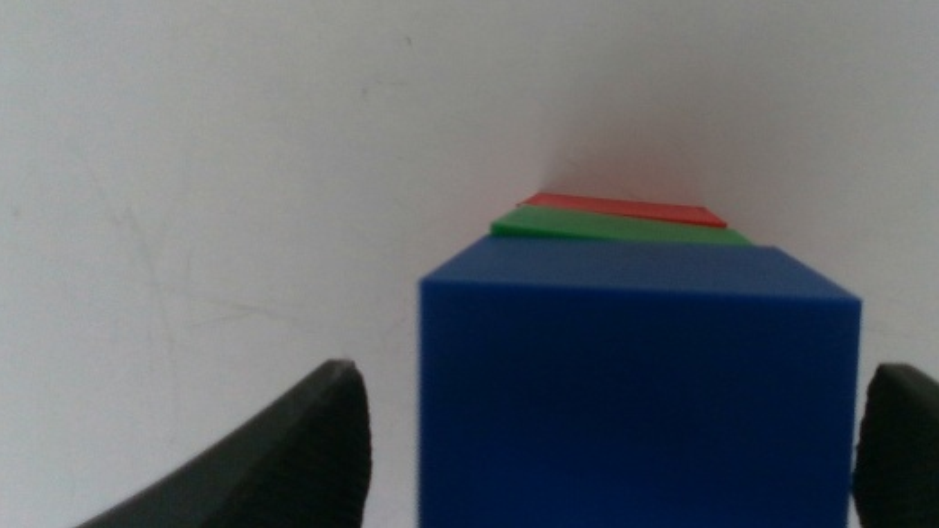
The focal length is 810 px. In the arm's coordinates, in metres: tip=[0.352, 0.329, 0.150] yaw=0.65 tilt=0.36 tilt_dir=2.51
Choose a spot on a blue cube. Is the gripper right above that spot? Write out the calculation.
Blue cube: at (640, 366)
Spot straight below the gripper: (611, 420)
Offset right in the picture ≈ 0.004 m
Offset up in the picture ≈ 0.011 m
Picture right, in the arm's axes = (cos(yaw), sin(yaw)) = (cos(0.65), sin(0.65)) = (0.796, 0.605)
Picture up, in the arm's axes = (-sin(yaw), cos(yaw)) = (-0.605, 0.796)
Move = offset right * picture right + offset up * picture up = 0.004 * (0.796, 0.605) + 0.011 * (-0.605, 0.796) = (-0.003, 0.011) m
Target = tip + move = (0.352, 0.329) + (-0.003, 0.011) = (0.349, 0.340) m
Distance to move = sqrt((-0.003)^2 + 0.011^2) = 0.011 m
Lined up (within 0.02 m)? 0.011 < 0.02, so yes
